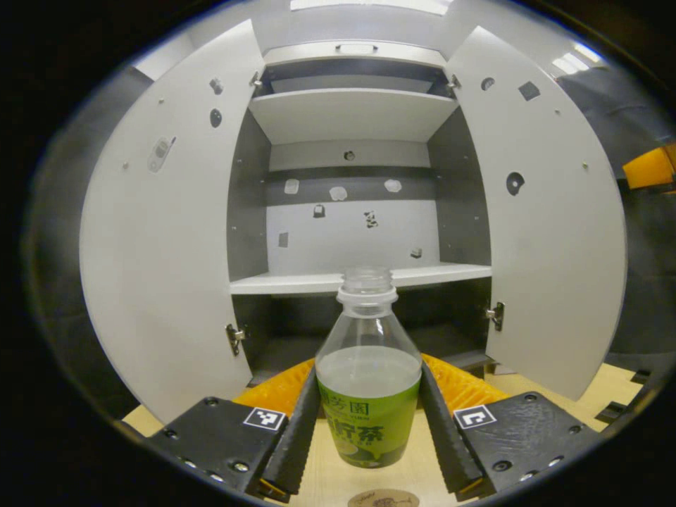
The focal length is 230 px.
1. Now determine: the spot at x=233, y=386 or the spot at x=490, y=351, which is farther from the camera?
(A) the spot at x=490, y=351 (B) the spot at x=233, y=386
(A)
2. Now determine: the spot at x=301, y=147 or the spot at x=309, y=93, which is farther from the camera?
(A) the spot at x=301, y=147 (B) the spot at x=309, y=93
(A)
3. Now determine: the spot at x=439, y=395 or the spot at x=473, y=407, which is farther from the camera?
(A) the spot at x=439, y=395 (B) the spot at x=473, y=407
(A)
4. How far do you reckon the spot at x=309, y=93 is from the spot at x=439, y=395?
(A) 282mm (B) 397mm (C) 559mm
(C)
5. depth from camera for the spot at x=553, y=316
(A) 175mm (B) 1596mm (C) 765mm (D) 366mm
(A)
6. If you measured straight from the spot at x=490, y=351 to the spot at x=553, y=316 with a ruler, what would you get?
(A) 165mm (B) 257mm
(A)
